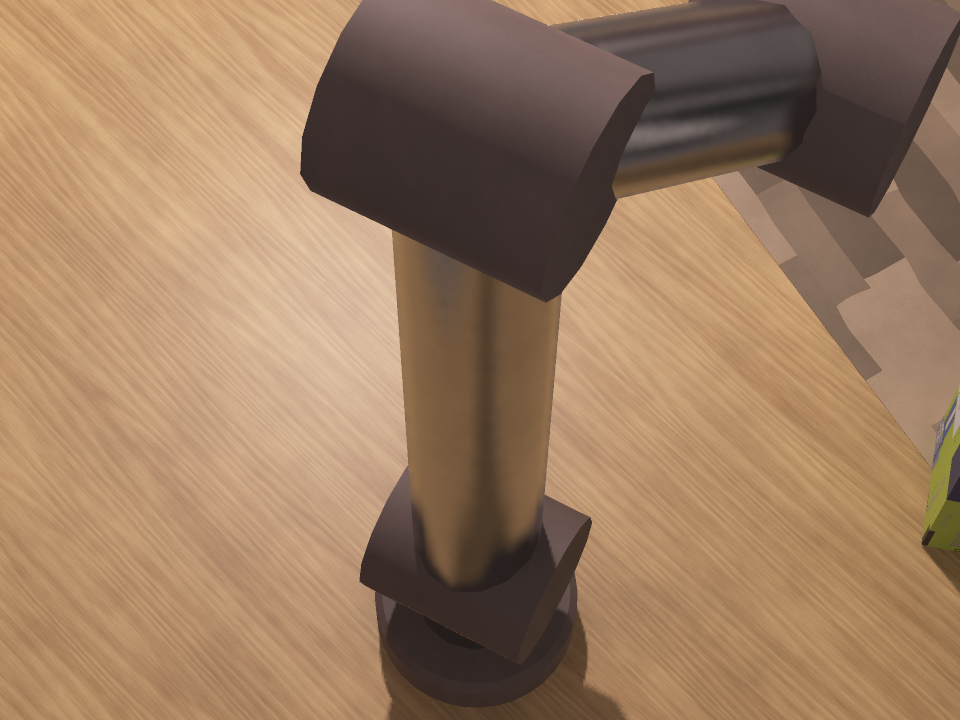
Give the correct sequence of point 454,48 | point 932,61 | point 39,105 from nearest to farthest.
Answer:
point 454,48 → point 932,61 → point 39,105

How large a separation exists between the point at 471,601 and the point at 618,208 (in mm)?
316

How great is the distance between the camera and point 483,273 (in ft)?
2.333

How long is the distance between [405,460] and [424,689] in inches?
5.27

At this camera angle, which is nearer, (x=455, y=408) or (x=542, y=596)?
(x=455, y=408)

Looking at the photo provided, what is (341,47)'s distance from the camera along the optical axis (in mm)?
658

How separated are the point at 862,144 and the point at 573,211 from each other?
137mm

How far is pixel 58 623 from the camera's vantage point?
1135 mm

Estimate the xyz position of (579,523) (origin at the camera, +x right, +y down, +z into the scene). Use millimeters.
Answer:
(48, 78, 1025)

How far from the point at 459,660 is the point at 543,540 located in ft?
0.369

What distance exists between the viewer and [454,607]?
1.019 meters

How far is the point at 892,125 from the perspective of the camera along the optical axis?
28.94 inches

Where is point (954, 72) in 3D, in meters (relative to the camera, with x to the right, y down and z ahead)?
(0.284, -0.172, 1.280)

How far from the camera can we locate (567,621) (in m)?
1.101

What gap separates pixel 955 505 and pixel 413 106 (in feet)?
1.766

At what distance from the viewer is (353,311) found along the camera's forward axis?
3.979ft

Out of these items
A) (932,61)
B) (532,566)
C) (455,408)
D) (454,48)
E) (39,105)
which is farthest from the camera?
(39,105)

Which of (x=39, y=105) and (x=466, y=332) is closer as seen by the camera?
(x=466, y=332)

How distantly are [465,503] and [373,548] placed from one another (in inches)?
5.04

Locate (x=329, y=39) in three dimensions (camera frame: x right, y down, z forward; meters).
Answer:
(-0.091, -0.193, 1.289)

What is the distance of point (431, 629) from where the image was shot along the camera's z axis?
3.602ft

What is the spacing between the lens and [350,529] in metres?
1.158

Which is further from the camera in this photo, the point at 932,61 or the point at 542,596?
the point at 542,596
